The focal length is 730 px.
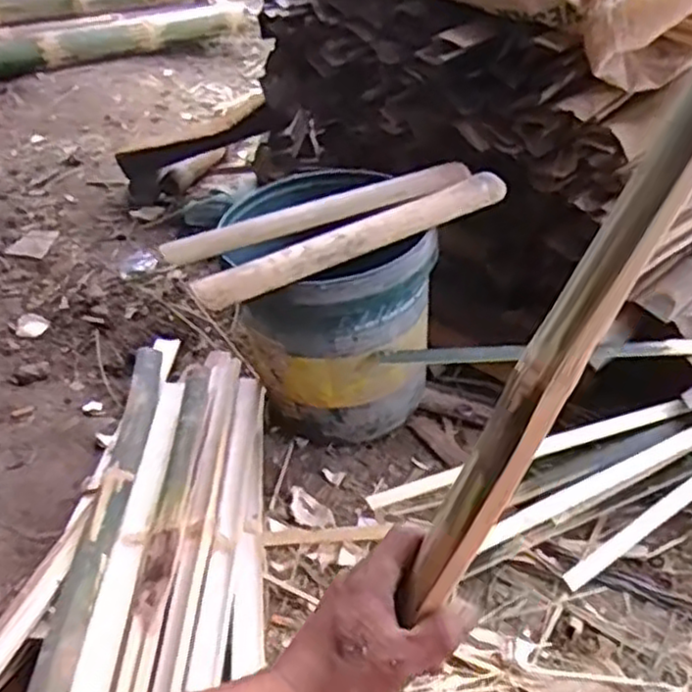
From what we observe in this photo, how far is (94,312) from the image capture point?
4.633 ft

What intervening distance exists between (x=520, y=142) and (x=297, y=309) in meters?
0.566

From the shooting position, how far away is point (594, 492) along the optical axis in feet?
3.231

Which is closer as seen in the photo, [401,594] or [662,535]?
[401,594]

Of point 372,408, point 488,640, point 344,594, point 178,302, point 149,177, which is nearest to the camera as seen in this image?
point 344,594

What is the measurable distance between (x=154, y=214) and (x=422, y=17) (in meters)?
0.785

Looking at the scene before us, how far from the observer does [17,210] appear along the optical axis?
1759mm

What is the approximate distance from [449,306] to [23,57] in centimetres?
191.0

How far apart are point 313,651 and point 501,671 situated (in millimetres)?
523

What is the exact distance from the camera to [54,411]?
3.884ft

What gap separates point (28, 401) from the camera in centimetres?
120.0

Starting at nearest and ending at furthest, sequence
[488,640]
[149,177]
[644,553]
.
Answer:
[488,640] → [644,553] → [149,177]

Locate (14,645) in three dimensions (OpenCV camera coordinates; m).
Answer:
(-0.355, 0.320, 0.776)

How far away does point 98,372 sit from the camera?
50.58 inches

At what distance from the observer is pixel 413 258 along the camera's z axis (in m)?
0.976

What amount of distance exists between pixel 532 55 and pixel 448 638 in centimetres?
102.4

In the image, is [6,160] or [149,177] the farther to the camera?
[6,160]

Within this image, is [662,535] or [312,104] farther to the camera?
[312,104]

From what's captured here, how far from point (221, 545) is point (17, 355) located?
0.618 m

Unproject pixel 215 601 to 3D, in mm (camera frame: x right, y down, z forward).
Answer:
(-156, 305, 867)

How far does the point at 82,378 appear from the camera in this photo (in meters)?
1.263

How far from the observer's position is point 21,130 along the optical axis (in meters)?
2.157

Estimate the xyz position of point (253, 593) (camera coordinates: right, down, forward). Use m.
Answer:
(-0.115, 0.306, 0.899)
